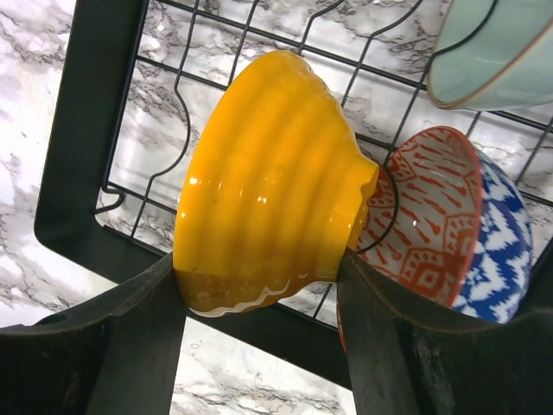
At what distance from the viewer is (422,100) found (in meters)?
0.210

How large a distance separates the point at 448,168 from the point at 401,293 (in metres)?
0.110

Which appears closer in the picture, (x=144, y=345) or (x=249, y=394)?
(x=144, y=345)

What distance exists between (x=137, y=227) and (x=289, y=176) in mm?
200

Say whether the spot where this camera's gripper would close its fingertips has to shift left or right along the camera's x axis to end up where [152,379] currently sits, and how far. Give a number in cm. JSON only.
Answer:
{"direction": "left", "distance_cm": 3.0}

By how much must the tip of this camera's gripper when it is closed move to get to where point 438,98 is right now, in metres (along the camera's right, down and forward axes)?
(0.082, -0.072, 0.010)

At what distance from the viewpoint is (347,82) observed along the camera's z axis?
0.714 ft

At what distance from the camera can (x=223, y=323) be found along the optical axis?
0.654 ft

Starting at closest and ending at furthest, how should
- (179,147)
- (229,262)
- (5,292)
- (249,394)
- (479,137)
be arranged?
1. (229,262)
2. (479,137)
3. (179,147)
4. (249,394)
5. (5,292)

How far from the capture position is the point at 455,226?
0.186 meters

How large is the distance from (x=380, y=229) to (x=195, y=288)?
0.437ft

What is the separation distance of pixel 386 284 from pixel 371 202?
12.2cm

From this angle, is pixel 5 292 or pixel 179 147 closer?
pixel 179 147

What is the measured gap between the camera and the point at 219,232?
10.9cm

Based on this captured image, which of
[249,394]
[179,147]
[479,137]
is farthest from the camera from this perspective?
[249,394]

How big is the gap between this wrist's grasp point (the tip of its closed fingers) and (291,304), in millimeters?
122

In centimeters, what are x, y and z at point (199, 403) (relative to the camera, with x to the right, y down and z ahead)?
(-7.0, 17.1, 29.6)

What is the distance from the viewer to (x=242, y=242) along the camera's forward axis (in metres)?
0.112

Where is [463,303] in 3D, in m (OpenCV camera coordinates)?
(0.060, 0.030, 0.109)

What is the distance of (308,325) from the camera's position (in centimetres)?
21.9

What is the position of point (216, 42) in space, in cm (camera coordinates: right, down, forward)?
(-4.3, -11.4, 23.0)

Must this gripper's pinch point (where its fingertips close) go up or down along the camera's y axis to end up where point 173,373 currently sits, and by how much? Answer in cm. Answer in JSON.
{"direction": "down", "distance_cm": 3.6}

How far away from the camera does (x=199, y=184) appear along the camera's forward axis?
10.5cm

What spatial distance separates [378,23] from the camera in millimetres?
207

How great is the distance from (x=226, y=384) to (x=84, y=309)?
0.777 ft

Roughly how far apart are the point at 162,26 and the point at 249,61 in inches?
2.73
